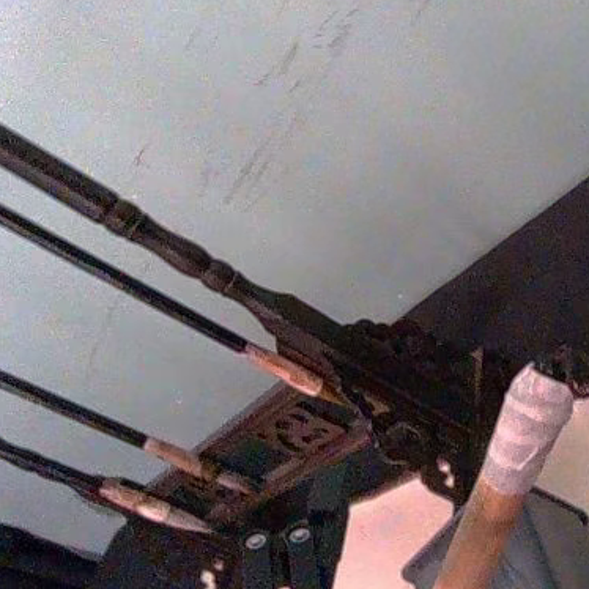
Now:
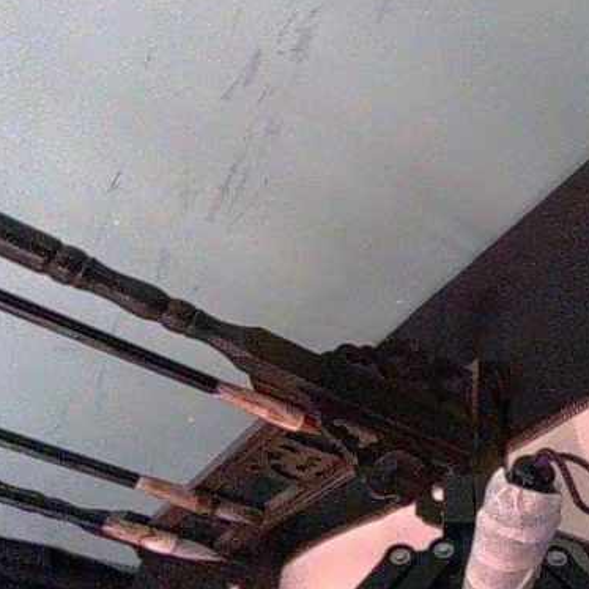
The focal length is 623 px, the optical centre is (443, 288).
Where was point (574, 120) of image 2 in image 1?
[584, 133]
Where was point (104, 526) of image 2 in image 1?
[101, 489]
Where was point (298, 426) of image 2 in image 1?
[317, 391]
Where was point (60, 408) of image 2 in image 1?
[48, 382]
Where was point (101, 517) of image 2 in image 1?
[97, 480]
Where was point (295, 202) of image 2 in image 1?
[312, 191]
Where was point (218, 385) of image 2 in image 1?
[246, 345]
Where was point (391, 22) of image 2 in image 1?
[425, 27]
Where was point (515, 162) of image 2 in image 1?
[526, 169]
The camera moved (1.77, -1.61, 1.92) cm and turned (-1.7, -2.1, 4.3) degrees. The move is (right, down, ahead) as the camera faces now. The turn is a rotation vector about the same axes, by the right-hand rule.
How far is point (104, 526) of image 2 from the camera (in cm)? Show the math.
In image 1: (101, 489)
Lens distortion: small
With the camera's turn undone = (101, 489) rotated by (1.7, 2.1, -4.3) degrees = (148, 489)
Parallax in x = 148 - 104 = 44 px
Pixels from centre = 148 - 443 = -295 px
Depth = (focal length * move right - pixels from centre * move ahead) / parallax = (623 * 1.77 - (-295) * 1.92) / 44 = (1102.71 - (-566.4)) / 44 = 1669.11 / 44 = 37.9 cm
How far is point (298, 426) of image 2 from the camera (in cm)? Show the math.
In image 1: (317, 391)
Lens distortion: small
With the camera's turn undone = (317, 391) rotated by (1.7, 2.1, -4.3) degrees = (348, 380)
Parallax in x = 348 - 298 = 50 px
Pixels from centre = 348 - 443 = -95 px
Depth = (focal length * move right - pixels from centre * move ahead) / parallax = (623 * 1.77 - (-95) * 1.92) / 50 = (1102.71 - (-182.4)) / 50 = 1285.11 / 50 = 25.7 cm
